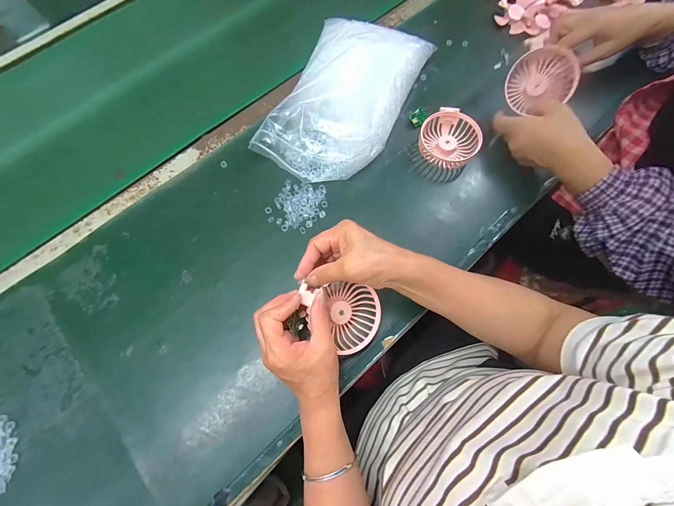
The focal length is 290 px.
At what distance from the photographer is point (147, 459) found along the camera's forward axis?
1.083 ft

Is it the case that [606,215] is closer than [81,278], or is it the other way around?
[606,215]

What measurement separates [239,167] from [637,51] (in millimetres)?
718

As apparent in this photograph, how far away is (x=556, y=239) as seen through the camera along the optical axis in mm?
531

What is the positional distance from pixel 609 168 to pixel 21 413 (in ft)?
2.533

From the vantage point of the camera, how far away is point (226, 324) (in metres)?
0.380

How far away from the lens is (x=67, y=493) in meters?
0.325

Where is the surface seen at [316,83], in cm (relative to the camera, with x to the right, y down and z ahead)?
(-3.1, -26.1, 44.7)

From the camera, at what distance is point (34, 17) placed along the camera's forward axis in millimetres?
710

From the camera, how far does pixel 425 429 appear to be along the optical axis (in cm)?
30.6

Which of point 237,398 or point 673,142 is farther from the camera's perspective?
point 673,142

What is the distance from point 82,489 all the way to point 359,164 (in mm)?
525

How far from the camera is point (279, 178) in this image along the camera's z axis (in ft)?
1.453

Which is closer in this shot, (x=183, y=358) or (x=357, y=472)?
(x=357, y=472)

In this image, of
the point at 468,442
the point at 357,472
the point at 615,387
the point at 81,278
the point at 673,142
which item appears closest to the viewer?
the point at 615,387

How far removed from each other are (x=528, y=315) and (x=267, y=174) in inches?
15.41

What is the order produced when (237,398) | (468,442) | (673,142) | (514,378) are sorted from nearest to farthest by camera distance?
(468,442) < (514,378) < (237,398) < (673,142)

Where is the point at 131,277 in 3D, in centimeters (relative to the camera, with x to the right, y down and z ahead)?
(-28.3, 3.4, 40.0)

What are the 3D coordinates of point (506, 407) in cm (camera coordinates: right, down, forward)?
(14.4, 13.2, 24.7)

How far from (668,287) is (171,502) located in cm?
63.2

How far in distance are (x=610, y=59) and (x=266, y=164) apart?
0.648 metres

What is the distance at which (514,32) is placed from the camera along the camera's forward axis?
0.544 meters

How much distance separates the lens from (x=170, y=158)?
18.54 inches
